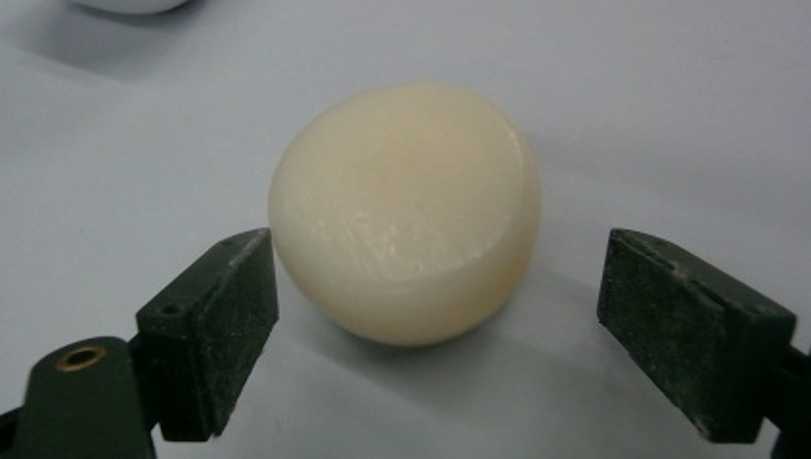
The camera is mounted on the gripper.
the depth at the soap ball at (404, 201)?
Roughly 3.5 inches.
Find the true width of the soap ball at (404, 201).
Roughly 2.4 inches.
